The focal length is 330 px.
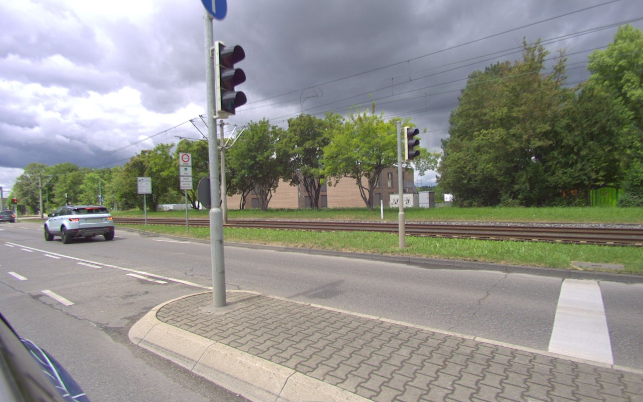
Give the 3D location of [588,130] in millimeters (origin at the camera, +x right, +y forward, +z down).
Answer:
(18801, 23091, -4644)

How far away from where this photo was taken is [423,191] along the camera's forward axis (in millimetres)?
37897

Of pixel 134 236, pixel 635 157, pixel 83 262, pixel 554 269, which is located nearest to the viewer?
pixel 554 269

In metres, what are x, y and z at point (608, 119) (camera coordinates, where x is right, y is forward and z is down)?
(19.20, 21.95, -5.11)

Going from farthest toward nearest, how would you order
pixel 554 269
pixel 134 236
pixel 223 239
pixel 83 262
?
pixel 134 236
pixel 223 239
pixel 83 262
pixel 554 269

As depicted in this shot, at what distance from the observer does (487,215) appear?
705 inches

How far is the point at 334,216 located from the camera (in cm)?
2358

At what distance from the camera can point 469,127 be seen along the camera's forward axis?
1210 inches

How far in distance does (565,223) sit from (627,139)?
15527 millimetres

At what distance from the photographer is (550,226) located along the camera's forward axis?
14.3 metres

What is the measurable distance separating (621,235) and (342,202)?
1381 inches

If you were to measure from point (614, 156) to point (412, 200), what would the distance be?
19512 mm

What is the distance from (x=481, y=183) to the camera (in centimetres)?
2836

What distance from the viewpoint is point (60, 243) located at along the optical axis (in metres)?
14.9

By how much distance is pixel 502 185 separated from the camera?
1119 inches

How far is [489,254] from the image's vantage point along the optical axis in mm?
7214

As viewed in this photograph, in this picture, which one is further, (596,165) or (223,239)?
(596,165)

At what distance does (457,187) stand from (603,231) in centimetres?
1853

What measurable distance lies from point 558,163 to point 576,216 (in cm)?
1108

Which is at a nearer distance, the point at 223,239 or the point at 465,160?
the point at 223,239

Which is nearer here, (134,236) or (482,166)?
(134,236)

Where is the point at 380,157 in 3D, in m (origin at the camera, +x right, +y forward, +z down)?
(4.70, 24.71, -3.04)

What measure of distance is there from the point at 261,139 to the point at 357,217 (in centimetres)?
1113
